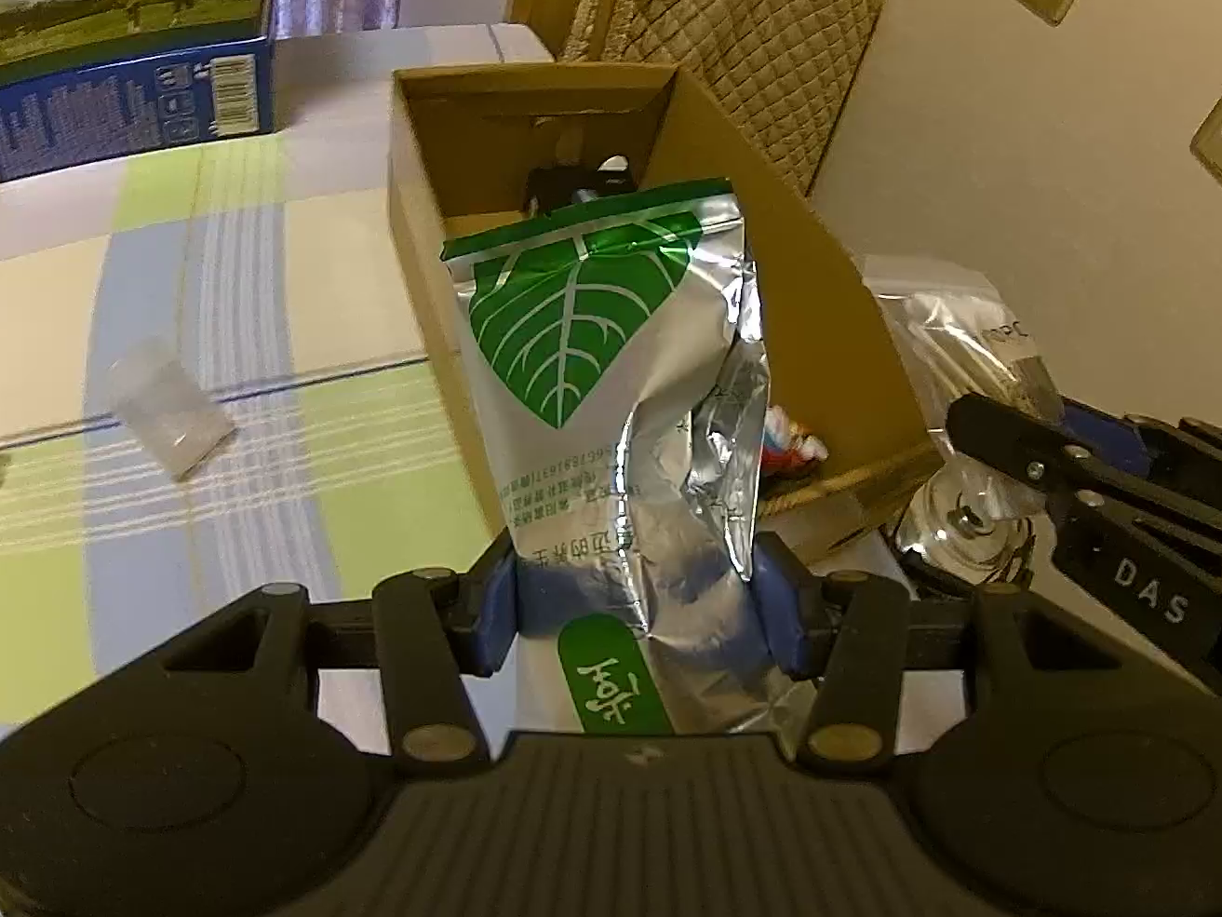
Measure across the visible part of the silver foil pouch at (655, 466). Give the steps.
Physical size ~ 5.4 cm
Opposite edges: (499, 492), (759, 450)
Size in pixels = sqrt((759 - 499)**2 + (492 - 450)**2) = 263 px
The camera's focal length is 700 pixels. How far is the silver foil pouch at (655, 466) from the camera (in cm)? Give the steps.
Distance from the camera = focal length * physical size / size in pixels = 700 * 5.4 / 263 = 14.4 cm
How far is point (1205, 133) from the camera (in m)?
0.497
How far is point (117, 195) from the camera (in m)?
0.421
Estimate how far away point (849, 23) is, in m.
0.833
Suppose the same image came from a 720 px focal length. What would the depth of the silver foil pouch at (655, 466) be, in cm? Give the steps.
Distance from the camera = focal length * physical size / size in pixels = 720 * 5.4 / 263 = 14.8 cm
